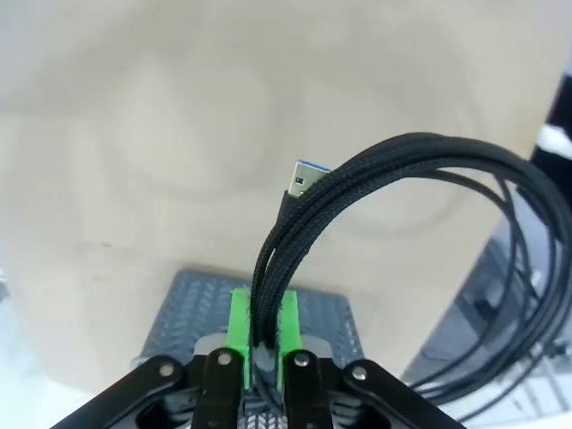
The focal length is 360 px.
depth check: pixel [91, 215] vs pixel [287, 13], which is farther pixel [91, 215]
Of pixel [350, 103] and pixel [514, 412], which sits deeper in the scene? pixel [514, 412]
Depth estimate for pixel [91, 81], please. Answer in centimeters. 27.1 cm
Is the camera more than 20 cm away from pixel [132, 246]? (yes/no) yes
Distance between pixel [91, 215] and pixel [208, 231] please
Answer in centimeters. 12.8 cm
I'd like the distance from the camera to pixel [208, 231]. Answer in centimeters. 34.8 cm
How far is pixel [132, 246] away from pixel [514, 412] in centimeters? 208.3 cm
